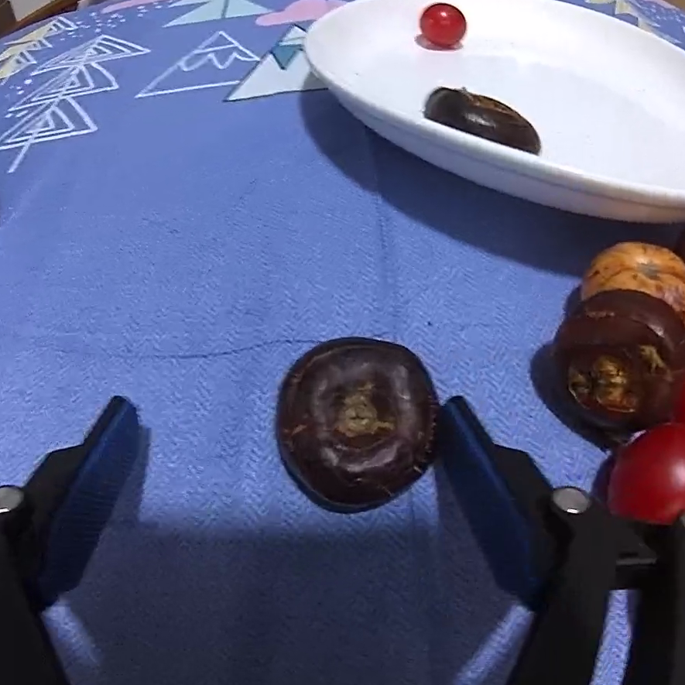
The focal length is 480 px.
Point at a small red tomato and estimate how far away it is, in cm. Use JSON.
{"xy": [665, 473], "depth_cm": 8.1}
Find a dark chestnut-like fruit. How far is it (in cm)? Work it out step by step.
Location: (355, 409)
Edge pixels: (276, 418), (433, 432)
Apparent size = √((433 − 276)² + (432 − 418)²) = 158 px
Actual size ≈ 3.8 cm
Depth = focal length × actual size / apparent size = 480 × 3.8 / 158 = 11.5 cm
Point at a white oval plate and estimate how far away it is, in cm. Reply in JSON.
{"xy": [648, 137], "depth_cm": 18.6}
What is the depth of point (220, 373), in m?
0.141
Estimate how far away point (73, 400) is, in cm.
13.9
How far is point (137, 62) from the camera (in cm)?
30.4
